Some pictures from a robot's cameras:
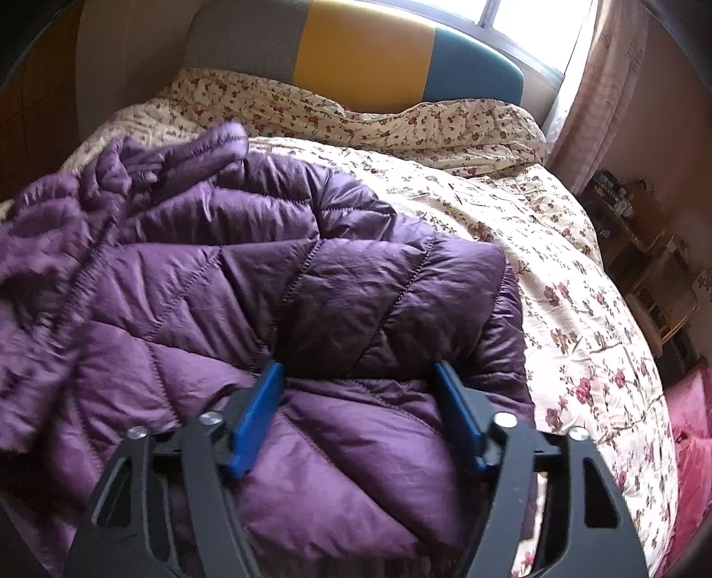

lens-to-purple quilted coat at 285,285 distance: 11.9 cm.
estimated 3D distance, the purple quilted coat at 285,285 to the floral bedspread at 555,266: 30.0 cm.
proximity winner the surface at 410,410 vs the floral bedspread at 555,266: The surface at 410,410.
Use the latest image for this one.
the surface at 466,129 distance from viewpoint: 67.1 cm.
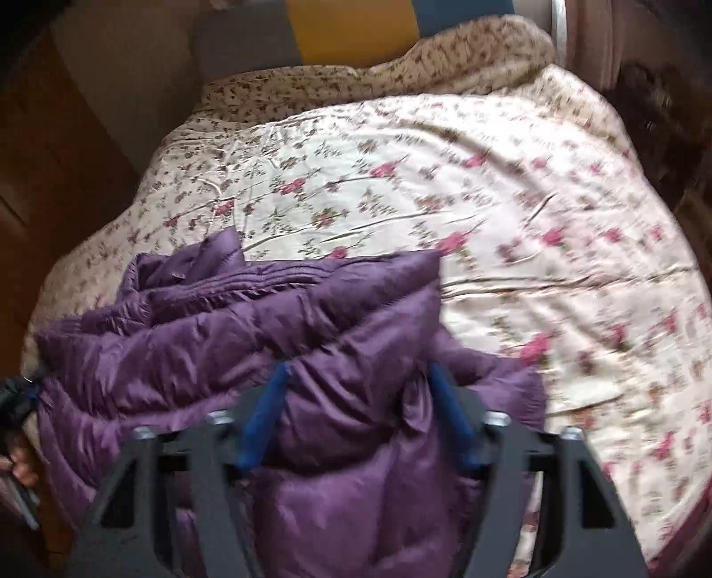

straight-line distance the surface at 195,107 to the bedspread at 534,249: 108.6 cm.
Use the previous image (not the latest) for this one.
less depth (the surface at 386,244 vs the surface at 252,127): The surface at 386,244.
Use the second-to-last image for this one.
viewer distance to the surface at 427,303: 11.3 cm.
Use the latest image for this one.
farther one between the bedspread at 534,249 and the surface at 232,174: The surface at 232,174.
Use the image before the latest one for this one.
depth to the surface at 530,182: 64.7 cm.
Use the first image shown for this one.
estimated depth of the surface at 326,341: 10.8 cm.
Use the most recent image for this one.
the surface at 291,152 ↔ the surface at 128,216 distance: 34.7 cm.
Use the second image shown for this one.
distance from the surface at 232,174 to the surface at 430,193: 27.1 cm.
